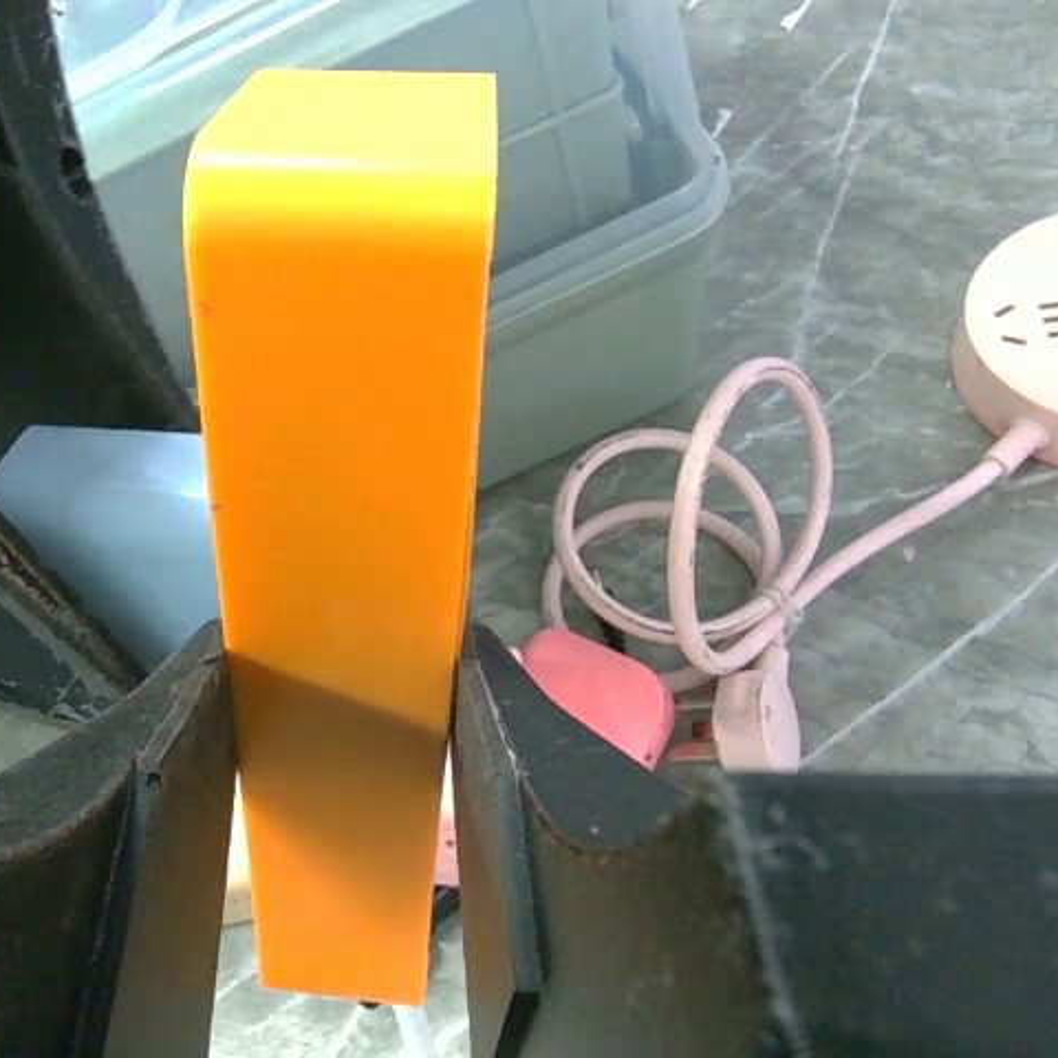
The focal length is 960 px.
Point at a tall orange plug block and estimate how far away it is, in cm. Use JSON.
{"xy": [344, 159], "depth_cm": 9.3}
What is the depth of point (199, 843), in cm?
11.4
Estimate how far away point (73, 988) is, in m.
0.07
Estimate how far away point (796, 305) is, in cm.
40.2
